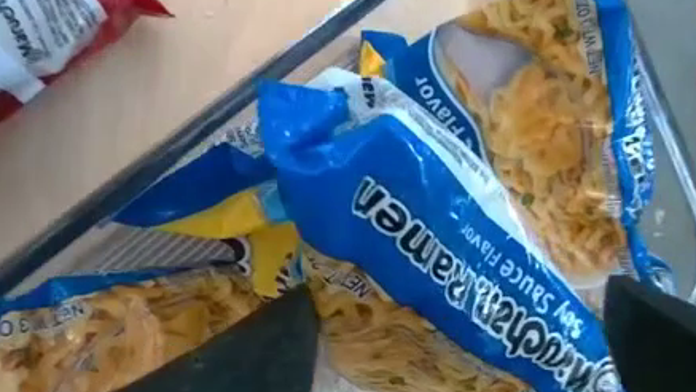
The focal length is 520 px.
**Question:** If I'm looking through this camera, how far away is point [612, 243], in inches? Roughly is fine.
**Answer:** In camera coordinates, point [612, 243] has a depth of 6 in.

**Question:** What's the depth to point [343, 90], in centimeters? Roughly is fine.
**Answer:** From the viewpoint of this photo, point [343, 90] is 10 cm away.

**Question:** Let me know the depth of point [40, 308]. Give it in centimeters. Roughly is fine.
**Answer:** In camera coordinates, point [40, 308] has a depth of 13 cm.

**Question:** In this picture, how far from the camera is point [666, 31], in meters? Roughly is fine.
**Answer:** From where the picture was taken, point [666, 31] is about 1.75 m away.

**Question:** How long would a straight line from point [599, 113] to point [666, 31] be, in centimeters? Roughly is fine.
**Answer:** The actual distance between point [599, 113] and point [666, 31] is close to 199 cm.

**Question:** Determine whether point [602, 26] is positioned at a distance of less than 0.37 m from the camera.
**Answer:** yes

